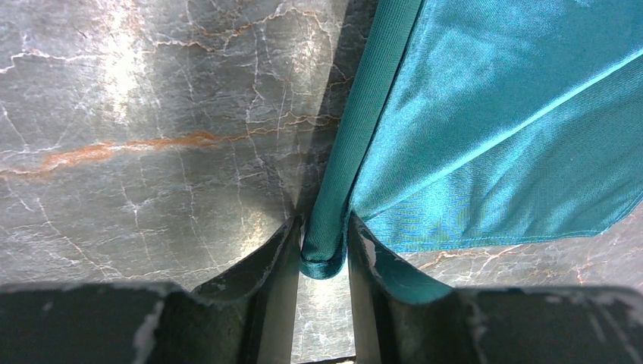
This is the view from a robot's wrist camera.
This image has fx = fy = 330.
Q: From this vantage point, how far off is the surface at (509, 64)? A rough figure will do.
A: About 5 in.
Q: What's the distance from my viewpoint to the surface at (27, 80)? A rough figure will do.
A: About 4 in.
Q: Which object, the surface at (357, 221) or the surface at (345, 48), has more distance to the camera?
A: The surface at (357, 221).
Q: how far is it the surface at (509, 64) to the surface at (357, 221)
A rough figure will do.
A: About 4 in.
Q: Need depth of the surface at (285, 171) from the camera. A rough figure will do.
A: About 5 in.
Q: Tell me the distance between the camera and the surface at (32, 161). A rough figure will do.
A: About 4 in.
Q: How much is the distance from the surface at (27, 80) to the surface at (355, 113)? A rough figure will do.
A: About 4 in.
